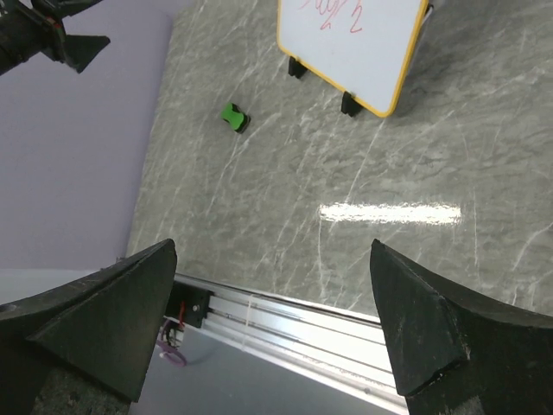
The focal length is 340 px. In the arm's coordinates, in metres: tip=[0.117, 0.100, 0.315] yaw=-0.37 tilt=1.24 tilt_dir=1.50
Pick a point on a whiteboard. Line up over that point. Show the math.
Whiteboard: pixel (358, 43)
Spot straight below the gripper: (459, 275)
Offset right in the image ≈ -0.070 m
Offset up in the image ≈ 0.298 m
Image right, in the arm's axes = (cos(yaw), sin(yaw)) = (cos(-0.37), sin(-0.37)) = (0.932, -0.362)
Image up, in the arm's axes = (-sin(yaw), cos(yaw)) = (0.362, 0.932)
Move = offset right × image right + offset up × image up = -0.070 × (0.932, -0.362) + 0.298 × (0.362, 0.932) = (0.043, 0.303) m
Goal = tip + move = (0.117, 0.100) + (0.043, 0.303) = (0.160, 0.403) m
Distance to move = √(0.043² + 0.303²) = 0.306 m
Lined up before the move (within 0.02 m)? 0.306 ≥ 0.02, so no
